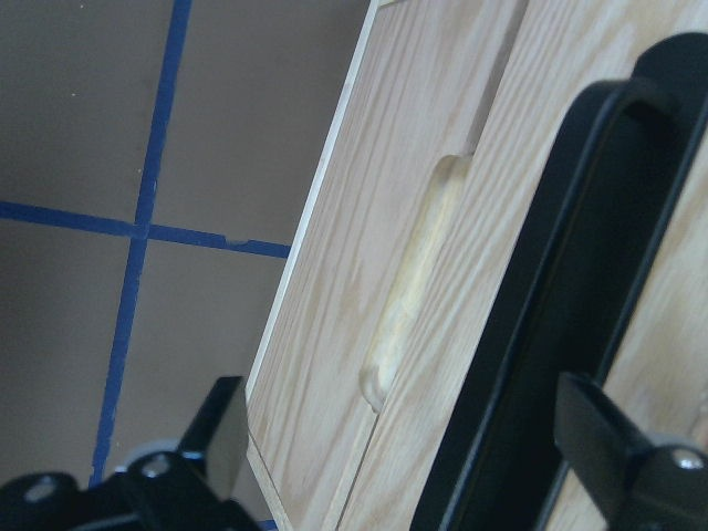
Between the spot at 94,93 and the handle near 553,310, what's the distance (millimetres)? 283 millimetres
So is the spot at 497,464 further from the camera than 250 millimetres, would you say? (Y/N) N
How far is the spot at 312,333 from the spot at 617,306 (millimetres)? 196 millimetres
